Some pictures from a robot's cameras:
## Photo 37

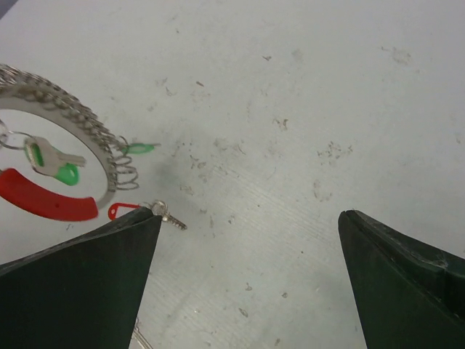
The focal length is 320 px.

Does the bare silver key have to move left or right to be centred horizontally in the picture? Right.
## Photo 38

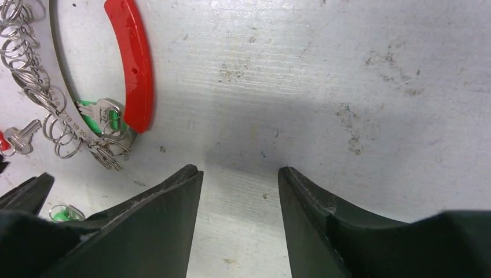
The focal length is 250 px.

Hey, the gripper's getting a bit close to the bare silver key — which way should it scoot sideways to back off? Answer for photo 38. Right.
